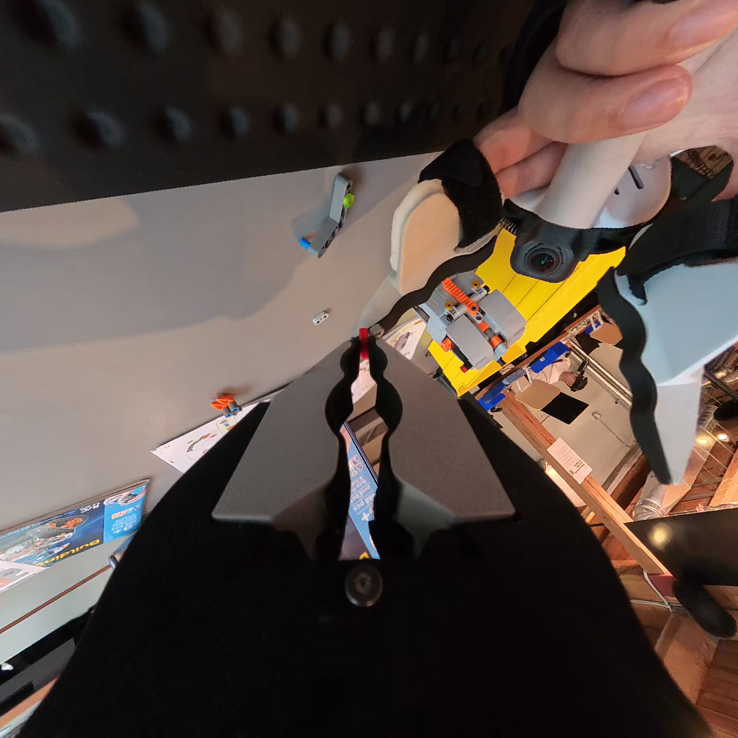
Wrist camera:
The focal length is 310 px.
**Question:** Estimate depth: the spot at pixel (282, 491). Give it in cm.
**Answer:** ~6.9 centimeters

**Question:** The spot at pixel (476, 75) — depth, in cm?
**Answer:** ~16.4 centimeters

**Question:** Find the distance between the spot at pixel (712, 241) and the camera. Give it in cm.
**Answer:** ~10.1 centimeters

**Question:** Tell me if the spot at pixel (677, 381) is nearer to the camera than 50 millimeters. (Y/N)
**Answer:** N

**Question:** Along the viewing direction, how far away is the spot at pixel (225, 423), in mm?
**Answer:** ~324 millimeters

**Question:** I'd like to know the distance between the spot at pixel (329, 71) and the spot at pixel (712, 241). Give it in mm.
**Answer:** ~150 millimeters

